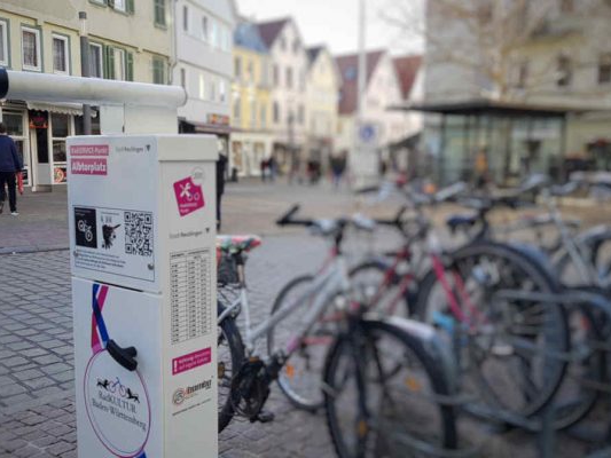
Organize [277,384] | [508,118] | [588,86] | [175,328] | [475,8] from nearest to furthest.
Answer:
[175,328], [277,384], [508,118], [475,8], [588,86]

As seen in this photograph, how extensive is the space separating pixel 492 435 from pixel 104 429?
2.34m

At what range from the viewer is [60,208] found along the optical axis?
7.05 ft

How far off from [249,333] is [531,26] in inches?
782

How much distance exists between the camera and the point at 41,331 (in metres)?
2.12

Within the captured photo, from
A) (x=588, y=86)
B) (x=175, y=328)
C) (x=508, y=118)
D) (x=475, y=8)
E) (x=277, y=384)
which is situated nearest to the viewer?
(x=175, y=328)

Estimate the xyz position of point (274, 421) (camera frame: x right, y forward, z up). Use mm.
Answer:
(-184, 3503, -1139)

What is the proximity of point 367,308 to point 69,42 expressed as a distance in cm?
174

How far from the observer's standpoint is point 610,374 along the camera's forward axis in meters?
3.45

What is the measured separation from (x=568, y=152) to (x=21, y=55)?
1022 inches

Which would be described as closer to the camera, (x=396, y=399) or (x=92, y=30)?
(x=92, y=30)

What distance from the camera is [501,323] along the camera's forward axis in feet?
13.1

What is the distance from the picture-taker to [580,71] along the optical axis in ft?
83.2

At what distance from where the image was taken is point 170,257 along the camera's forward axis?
1885 millimetres

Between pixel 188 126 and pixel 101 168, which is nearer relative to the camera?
pixel 101 168

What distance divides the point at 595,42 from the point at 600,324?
74.1ft

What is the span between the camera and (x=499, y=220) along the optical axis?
5.96m

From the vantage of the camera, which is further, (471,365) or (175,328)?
(471,365)

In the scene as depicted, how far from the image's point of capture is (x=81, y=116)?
226cm

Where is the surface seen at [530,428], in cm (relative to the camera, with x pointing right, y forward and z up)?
(129, 350, -115)

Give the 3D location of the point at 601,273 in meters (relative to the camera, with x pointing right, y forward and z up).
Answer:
(2.12, 4.38, -0.32)

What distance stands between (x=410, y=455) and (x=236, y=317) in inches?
42.7

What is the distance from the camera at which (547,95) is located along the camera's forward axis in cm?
2697
